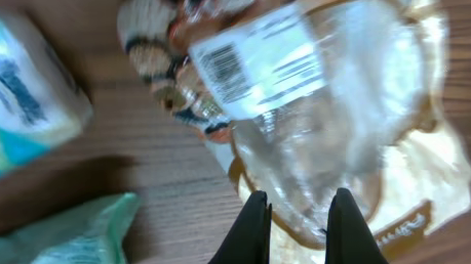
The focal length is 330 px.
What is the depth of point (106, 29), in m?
0.15
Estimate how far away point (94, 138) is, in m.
0.17
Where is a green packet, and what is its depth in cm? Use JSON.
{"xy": [67, 246], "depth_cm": 14.8}
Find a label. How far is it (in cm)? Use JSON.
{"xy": [258, 62], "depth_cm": 15.0}
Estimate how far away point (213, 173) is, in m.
0.19
